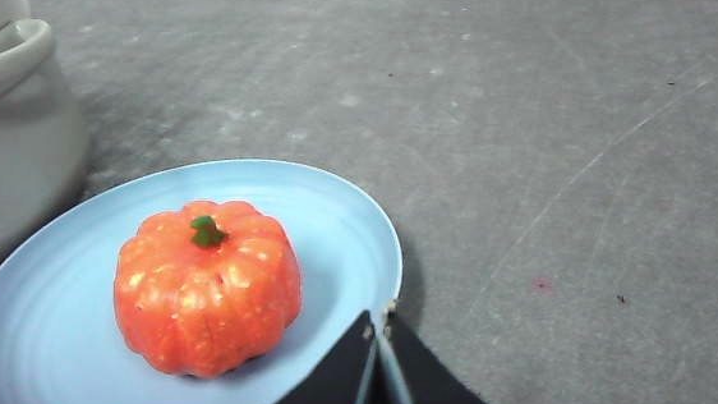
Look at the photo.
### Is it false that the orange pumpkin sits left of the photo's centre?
no

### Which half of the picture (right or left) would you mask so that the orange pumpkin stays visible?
right

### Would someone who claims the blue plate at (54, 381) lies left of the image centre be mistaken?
no

